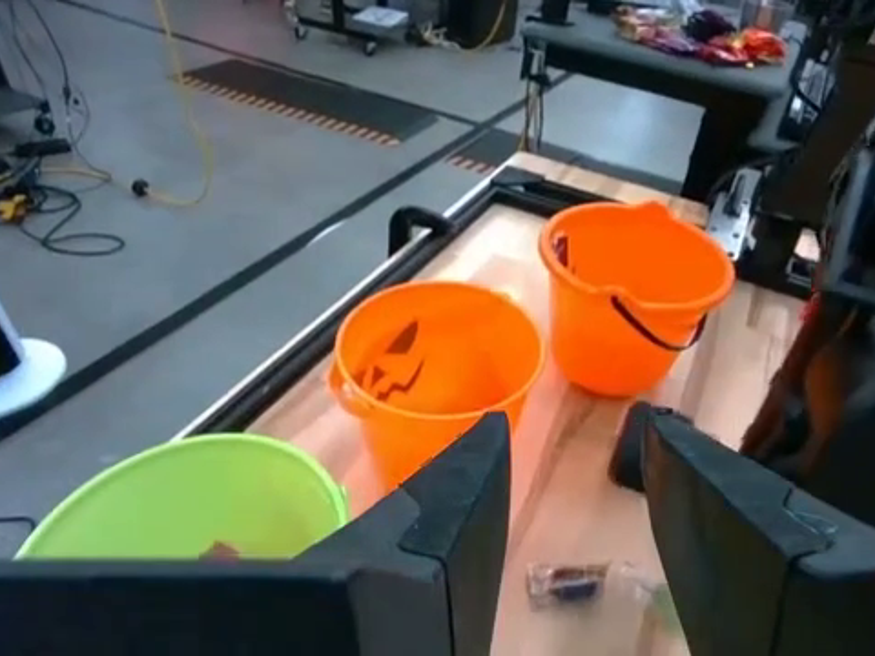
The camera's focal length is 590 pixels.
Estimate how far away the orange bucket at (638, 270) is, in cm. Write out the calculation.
Real span ≈ 17.4 cm
Edge pixels: (630, 206), (652, 385)
Apparent span = sqrt((652 - 630)^2 + (385 - 206)^2) = 180 px
Depth = focal length * real span / apparent span = 590 * 17.4 / 180 = 57.0 cm
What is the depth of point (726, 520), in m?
0.071
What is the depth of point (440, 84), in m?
3.833
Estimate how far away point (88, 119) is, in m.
2.875
